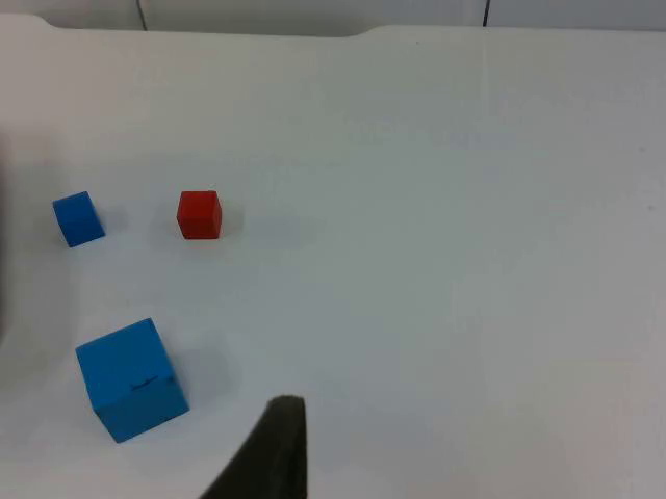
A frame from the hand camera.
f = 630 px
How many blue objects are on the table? Two blue objects
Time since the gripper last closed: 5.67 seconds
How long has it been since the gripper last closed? It has been 5.67 seconds since the gripper last closed.
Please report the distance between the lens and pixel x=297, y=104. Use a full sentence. Pixel x=297, y=104 appears at a camera distance of 0.638 meters.
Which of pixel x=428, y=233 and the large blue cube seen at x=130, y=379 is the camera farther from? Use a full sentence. Comparing how far pixel x=428, y=233 and the large blue cube seen at x=130, y=379 are from the camera, the farther is pixel x=428, y=233.
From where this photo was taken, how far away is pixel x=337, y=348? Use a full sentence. From the lens, pixel x=337, y=348 is about 0.449 meters away.
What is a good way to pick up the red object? Grip it gently by opposite sides
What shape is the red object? The red object is shaped like a cube.
